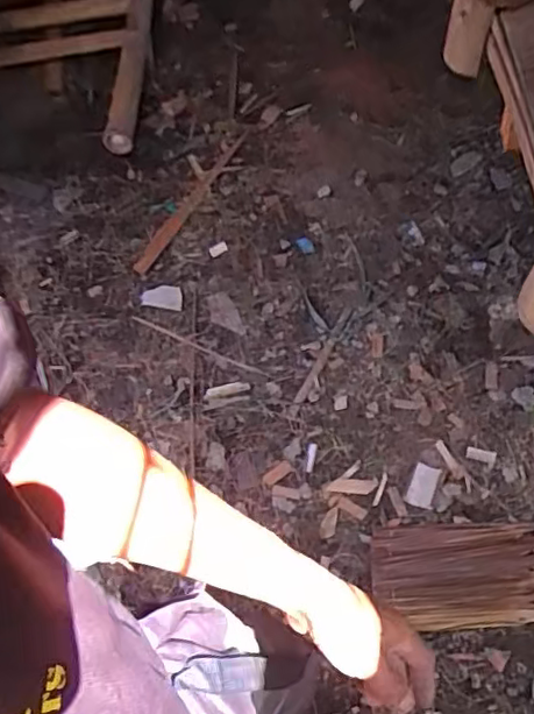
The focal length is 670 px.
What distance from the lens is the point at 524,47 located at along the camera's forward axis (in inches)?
37.05

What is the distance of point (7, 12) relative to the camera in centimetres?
250.2

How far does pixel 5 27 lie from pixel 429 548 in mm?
2187

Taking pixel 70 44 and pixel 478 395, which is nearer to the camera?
pixel 478 395

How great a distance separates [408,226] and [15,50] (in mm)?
1377

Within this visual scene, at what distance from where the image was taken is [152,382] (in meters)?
1.714

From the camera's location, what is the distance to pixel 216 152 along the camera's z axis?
2103mm

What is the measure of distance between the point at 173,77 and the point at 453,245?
1060 millimetres

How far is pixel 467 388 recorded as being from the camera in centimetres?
160.6

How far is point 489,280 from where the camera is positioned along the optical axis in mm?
1794

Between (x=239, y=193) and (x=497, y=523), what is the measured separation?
45.84 inches

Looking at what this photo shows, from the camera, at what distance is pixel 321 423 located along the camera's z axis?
1.588 metres

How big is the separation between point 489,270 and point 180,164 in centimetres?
93.2

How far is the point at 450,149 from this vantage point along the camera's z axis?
198.1 cm

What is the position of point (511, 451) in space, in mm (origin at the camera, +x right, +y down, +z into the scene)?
(568, 219, 1508)

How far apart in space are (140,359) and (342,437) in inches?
22.08

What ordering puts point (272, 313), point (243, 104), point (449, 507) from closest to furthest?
point (449, 507), point (272, 313), point (243, 104)

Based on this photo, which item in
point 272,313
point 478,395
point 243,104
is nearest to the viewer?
point 478,395

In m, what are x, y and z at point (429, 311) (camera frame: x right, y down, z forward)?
(0.424, -0.109, 1.753)

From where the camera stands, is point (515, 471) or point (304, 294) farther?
point (304, 294)

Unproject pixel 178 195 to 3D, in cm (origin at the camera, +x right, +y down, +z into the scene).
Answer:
(-24.0, -43.8, 203.7)

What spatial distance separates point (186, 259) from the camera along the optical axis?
191.8cm

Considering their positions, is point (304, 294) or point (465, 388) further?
point (304, 294)
